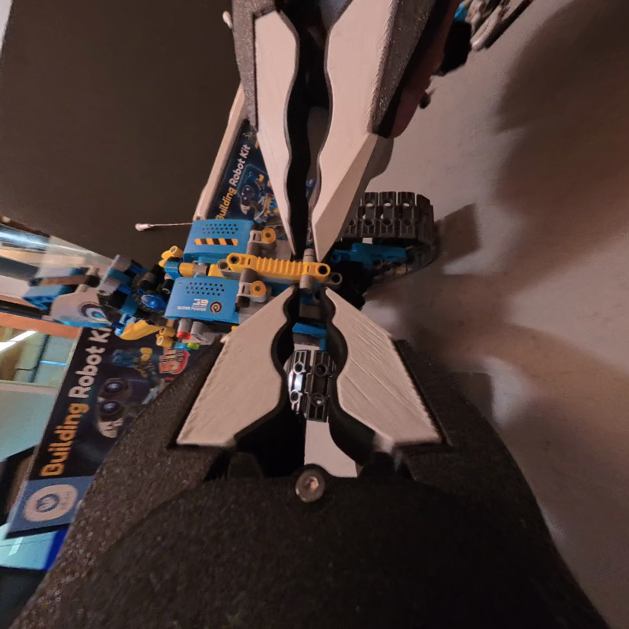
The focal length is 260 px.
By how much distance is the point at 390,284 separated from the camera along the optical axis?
22.7 centimetres

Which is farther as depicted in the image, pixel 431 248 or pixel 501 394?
pixel 431 248

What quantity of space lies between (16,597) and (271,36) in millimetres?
1375

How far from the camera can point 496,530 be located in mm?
46

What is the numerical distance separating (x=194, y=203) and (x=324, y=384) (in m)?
0.36

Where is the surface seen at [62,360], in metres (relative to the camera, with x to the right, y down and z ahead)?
(-3.650, 0.672, 3.826)

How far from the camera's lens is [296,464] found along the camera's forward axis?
11.3 centimetres

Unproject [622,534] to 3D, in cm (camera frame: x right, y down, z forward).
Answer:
(11.3, 8.1, 9.7)

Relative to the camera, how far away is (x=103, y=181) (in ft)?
1.21

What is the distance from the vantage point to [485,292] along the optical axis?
0.528ft

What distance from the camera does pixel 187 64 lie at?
352mm

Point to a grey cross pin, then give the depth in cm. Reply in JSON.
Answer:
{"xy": [306, 282], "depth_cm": 13.9}

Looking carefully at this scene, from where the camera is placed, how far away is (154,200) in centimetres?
38.0

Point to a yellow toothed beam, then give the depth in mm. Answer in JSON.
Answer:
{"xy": [279, 267], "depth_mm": 142}

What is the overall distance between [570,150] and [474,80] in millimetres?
122

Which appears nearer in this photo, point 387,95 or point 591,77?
point 387,95

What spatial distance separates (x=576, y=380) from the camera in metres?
0.12

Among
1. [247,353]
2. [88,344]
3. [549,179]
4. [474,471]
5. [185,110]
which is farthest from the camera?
[185,110]

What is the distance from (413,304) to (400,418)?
14.7cm
